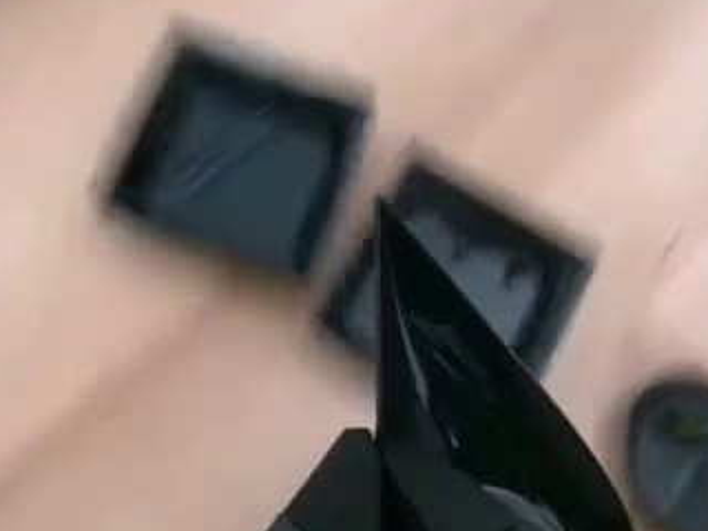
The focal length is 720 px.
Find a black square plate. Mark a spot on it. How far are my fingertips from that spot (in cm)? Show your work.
Where the fingertips would meet: pixel (381, 468), depth ≈ 11.0 cm
Black square plate: pixel (233, 173), depth ≈ 20.1 cm
Ahead = object depth - fingertip depth = 20.1 - 11.0 = 9.1 cm
Right of the fingertips ≈ -3.3 cm
Down from the fingertips ≈ -6.7 cm
Total distance = sqrt(ahead^2 + right^2 + down^2) = sqrt(9.1^2 + (-3.3)^2 + (-6.7)^2) = 11.8 cm
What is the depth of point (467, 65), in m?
0.229
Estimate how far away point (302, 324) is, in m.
0.199
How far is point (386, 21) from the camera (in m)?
0.229
